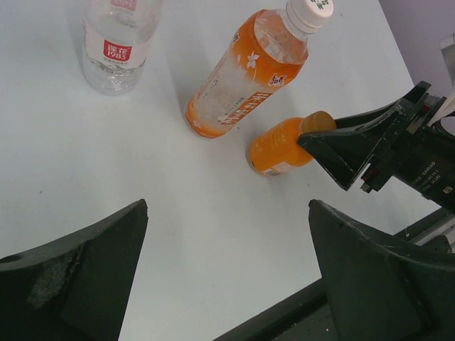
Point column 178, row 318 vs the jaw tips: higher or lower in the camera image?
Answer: lower
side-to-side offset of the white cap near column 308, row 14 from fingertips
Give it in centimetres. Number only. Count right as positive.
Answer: 5.8
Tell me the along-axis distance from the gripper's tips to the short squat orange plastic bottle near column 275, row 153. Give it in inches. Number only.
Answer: 6.4
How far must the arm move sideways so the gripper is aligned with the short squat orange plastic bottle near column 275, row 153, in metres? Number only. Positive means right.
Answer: 0.060
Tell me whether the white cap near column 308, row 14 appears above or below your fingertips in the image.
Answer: above
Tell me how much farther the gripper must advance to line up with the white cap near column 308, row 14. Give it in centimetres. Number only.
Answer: 12.9
